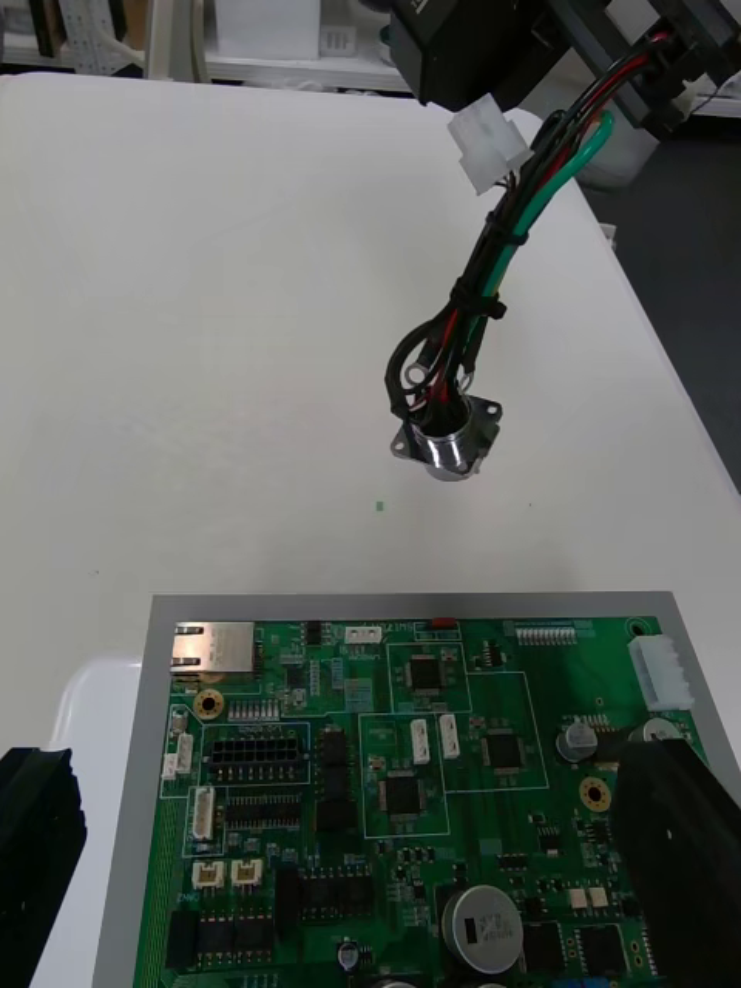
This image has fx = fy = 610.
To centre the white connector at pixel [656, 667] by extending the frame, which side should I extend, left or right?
right
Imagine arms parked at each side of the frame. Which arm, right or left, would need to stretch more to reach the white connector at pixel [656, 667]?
left
